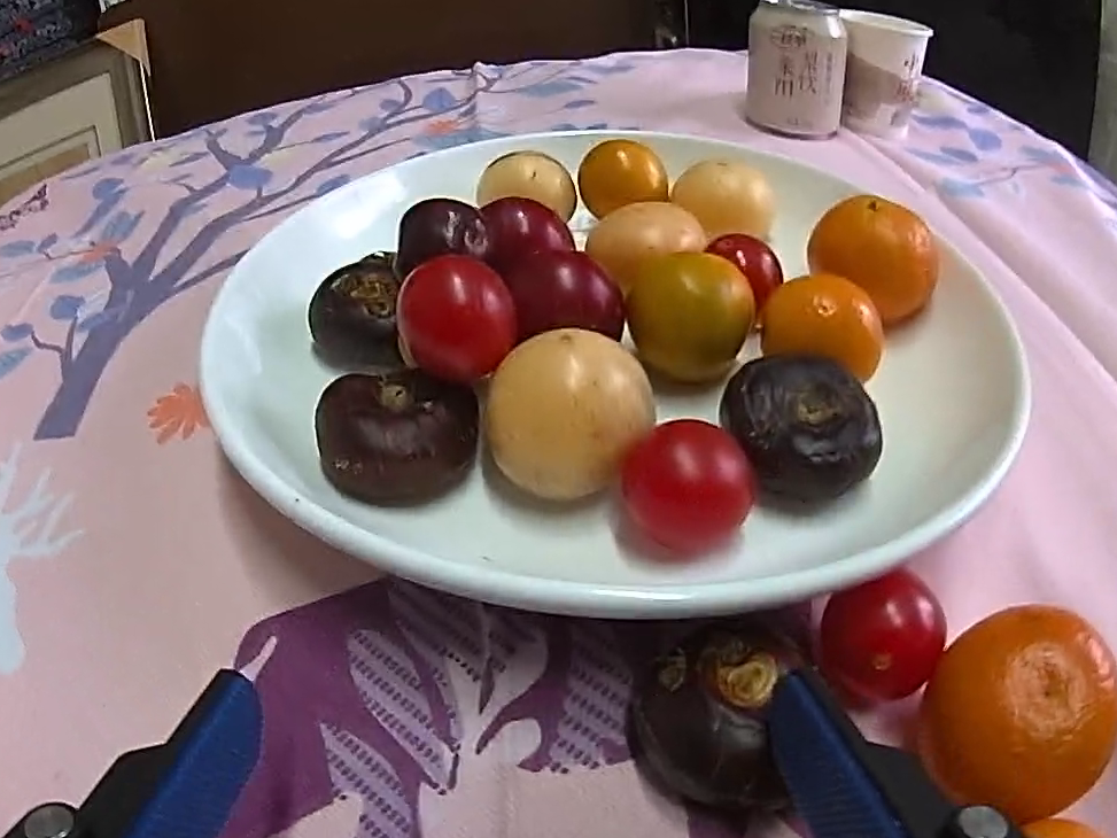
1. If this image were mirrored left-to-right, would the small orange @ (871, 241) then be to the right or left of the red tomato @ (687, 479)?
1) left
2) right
1
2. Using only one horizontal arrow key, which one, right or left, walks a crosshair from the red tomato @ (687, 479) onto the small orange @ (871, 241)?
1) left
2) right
2
